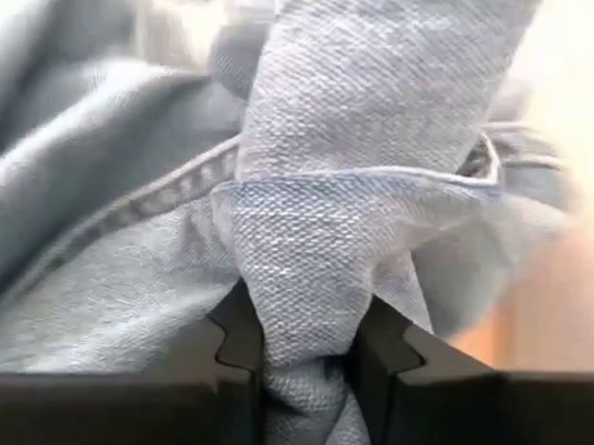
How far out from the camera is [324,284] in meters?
0.07

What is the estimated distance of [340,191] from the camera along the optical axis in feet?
0.24

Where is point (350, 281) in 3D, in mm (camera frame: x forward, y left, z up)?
(74, -9, -10)

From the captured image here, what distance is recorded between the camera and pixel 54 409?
1.25 inches

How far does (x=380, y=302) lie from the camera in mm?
87

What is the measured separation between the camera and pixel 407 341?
0.07 m

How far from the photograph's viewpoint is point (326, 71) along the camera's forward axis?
0.250 feet

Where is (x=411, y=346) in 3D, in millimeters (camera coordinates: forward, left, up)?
(70, -18, -20)

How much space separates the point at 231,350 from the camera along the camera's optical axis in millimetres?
65

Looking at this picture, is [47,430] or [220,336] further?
[220,336]

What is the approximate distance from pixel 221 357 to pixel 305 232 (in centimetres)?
2.4

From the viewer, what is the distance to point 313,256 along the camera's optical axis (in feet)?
0.23

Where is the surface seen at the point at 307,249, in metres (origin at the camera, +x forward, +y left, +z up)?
(0.071, -0.002, -0.005)

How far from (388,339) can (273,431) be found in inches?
1.06

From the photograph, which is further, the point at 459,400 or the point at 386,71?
the point at 386,71

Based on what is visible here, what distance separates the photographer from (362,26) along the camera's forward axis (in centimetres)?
7.6

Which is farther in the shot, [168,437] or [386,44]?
[386,44]

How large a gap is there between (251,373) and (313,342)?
0.02 m
